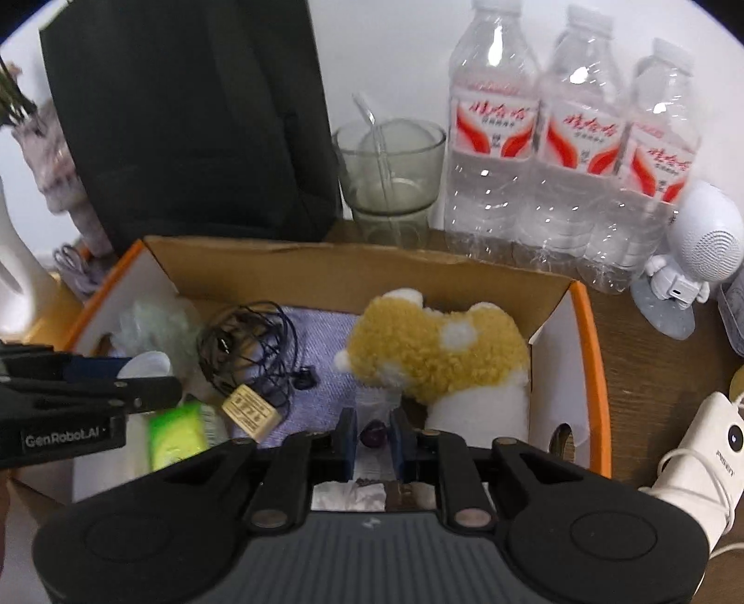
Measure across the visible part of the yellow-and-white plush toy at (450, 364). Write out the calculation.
Physical span ~ 6.5 cm
Edges: (426, 405), (489, 302)
Span in the image = sqrt((489 - 426)**2 + (405 - 302)**2) = 121 px
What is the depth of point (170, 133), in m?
0.18
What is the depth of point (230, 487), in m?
0.07
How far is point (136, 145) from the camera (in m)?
0.20
